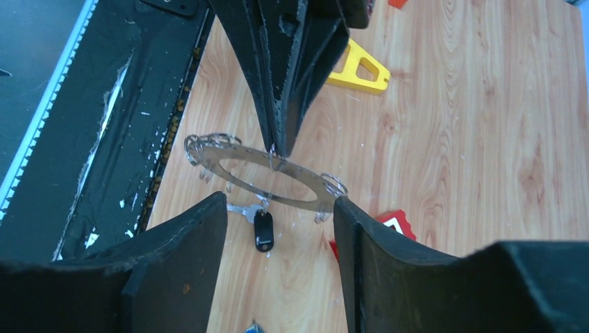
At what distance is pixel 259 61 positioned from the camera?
13.6 centimetres

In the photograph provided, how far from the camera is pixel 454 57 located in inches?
19.89

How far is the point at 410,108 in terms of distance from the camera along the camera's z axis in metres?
0.454

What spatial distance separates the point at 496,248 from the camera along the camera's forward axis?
3.4 cm

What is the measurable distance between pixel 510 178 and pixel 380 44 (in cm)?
30.3

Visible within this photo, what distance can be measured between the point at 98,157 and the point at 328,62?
27.8 centimetres

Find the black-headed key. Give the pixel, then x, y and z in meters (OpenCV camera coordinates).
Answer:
(263, 231), at (-0.032, 0.076, 0.342)

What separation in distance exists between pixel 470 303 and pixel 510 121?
0.595 metres

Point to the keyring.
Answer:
(277, 171)

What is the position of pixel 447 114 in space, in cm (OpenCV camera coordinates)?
(24.9, -8.0, 47.2)

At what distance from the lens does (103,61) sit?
0.340 metres

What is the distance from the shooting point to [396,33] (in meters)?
0.480

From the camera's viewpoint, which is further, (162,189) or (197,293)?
(162,189)

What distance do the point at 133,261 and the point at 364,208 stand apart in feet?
1.163

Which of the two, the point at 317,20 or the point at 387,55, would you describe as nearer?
the point at 317,20

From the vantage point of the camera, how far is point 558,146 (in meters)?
0.529

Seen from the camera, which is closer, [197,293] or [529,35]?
[197,293]

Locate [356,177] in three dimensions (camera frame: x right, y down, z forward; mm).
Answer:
(88, 17, 402)

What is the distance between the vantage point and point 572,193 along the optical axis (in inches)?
20.20
